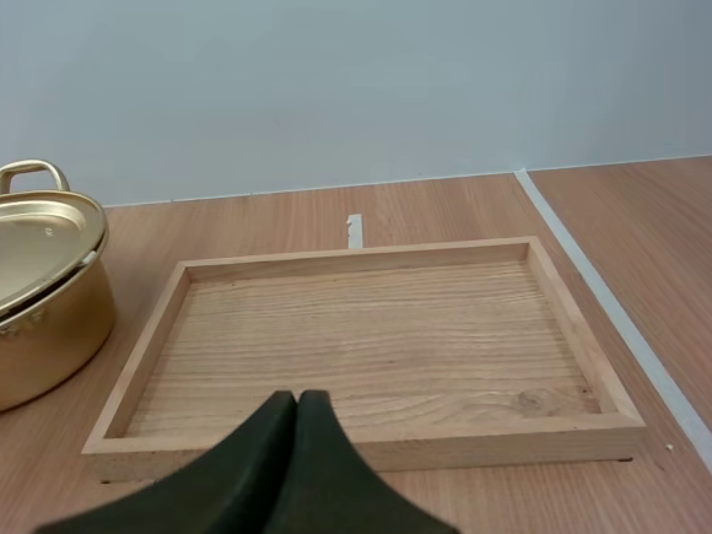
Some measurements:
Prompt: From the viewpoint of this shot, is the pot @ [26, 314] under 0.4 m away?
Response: yes

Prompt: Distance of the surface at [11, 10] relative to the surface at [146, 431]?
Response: ~35.7 cm

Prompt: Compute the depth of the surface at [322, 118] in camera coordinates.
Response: ~44.1 cm

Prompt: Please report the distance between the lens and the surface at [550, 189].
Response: ~44.3 cm

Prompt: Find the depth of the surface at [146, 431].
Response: ~24.8 cm

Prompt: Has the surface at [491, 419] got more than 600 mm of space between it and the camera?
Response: no

